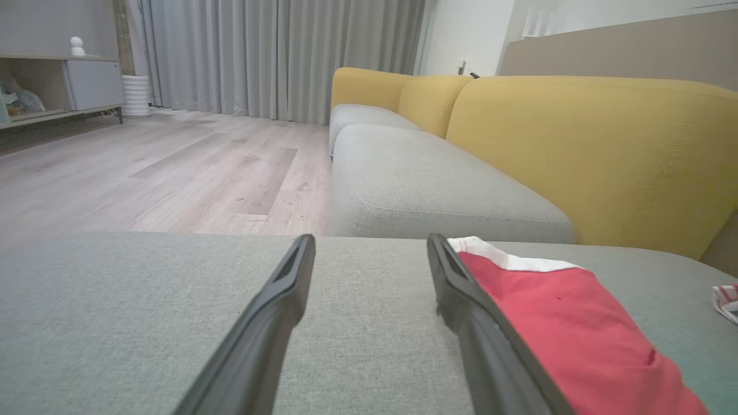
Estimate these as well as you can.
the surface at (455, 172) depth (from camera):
30.3 inches
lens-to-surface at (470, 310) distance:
3.0 inches
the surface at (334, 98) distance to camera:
109.5 inches
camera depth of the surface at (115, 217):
39.7 inches
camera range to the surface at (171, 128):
90.8 inches
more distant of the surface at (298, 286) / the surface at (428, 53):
The surface at (428, 53)
